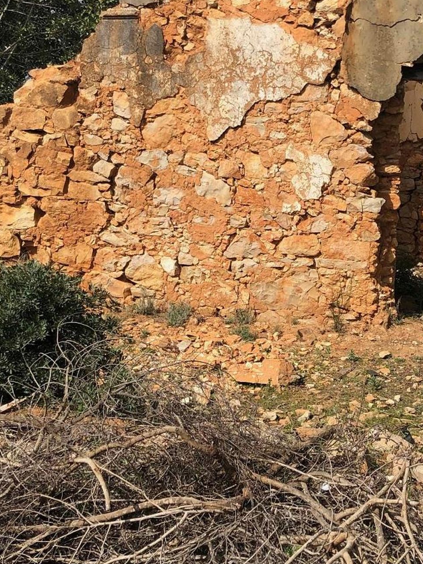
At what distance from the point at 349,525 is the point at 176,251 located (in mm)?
4647

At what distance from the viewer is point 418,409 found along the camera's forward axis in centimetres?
525

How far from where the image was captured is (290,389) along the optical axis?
582 centimetres

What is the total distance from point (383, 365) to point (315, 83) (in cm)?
258

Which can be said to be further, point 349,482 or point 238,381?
point 238,381

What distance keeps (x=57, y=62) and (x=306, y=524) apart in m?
8.77

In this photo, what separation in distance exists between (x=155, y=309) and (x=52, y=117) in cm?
217

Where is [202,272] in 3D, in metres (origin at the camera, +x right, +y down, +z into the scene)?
(-0.08, -0.10, 7.23)

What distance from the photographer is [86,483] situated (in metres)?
3.35

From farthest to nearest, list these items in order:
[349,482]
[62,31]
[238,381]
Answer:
[62,31] → [238,381] → [349,482]

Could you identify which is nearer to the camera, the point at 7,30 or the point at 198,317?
the point at 198,317

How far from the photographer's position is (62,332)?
6.08 m

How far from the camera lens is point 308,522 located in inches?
122

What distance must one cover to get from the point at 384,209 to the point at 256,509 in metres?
4.31

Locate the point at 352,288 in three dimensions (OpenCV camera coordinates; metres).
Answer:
(1.31, 0.05, 6.76)

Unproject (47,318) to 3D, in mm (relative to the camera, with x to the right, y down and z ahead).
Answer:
(-1298, 281, 6070)

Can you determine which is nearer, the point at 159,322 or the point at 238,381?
the point at 238,381

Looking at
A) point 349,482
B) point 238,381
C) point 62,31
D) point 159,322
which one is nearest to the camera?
point 349,482

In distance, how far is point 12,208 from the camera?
7680 mm

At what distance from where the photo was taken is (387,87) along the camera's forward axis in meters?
6.36

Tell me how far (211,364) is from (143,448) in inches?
105

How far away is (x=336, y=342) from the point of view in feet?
21.5

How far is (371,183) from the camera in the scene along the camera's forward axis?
661 centimetres
